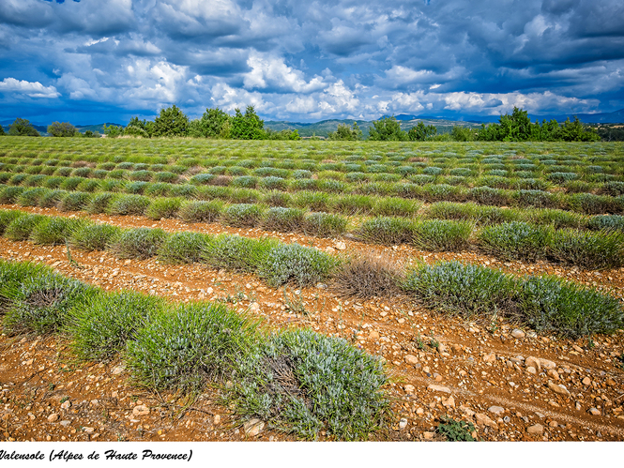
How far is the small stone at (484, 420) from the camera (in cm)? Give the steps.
Edges: (474, 416), (497, 424)
Physical size ≈ 17.8 cm
Size in the image = √((497 − 474)² + (424 − 416)²) = 24 px
Focal length ≈ 320 px
Distance = focal length × physical size / size in the image = 320 × 17.8 / 24 = 237.3 cm
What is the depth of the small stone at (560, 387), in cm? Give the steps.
Edges: (546, 384), (570, 394)
Physical size ≈ 20.9 cm
Size in the image = √((570 − 546)² + (394 − 384)²) = 26 px
Distance = focal length × physical size / size in the image = 320 × 20.9 / 26 = 257.2 cm
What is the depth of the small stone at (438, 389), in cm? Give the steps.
Edges: (427, 386), (450, 390)
Physical size ≈ 19.8 cm
Size in the image = √((450 − 427)² + (390 − 386)²) = 23 px
Distance = focal length × physical size / size in the image = 320 × 19.8 / 23 = 275.5 cm
